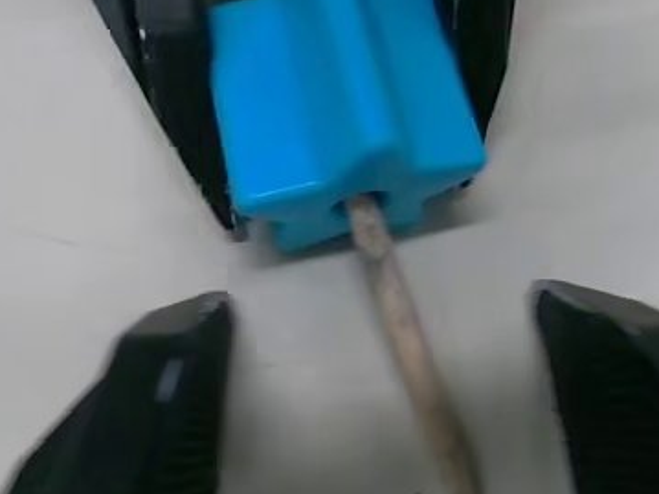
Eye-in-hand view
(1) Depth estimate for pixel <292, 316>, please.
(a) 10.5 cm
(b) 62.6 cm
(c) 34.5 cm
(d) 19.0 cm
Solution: (a) 10.5 cm
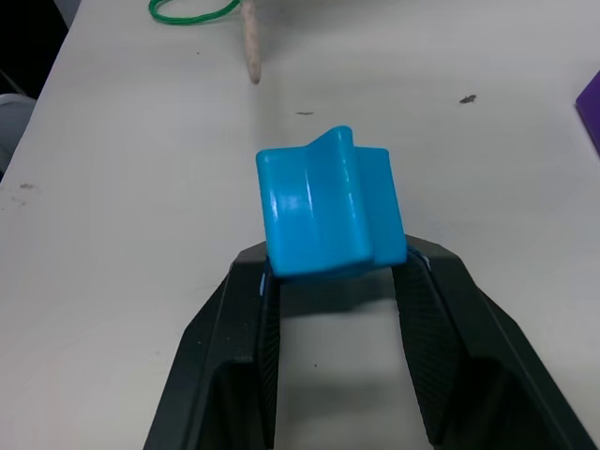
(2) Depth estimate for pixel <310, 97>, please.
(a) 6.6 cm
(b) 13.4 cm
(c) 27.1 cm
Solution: (b) 13.4 cm
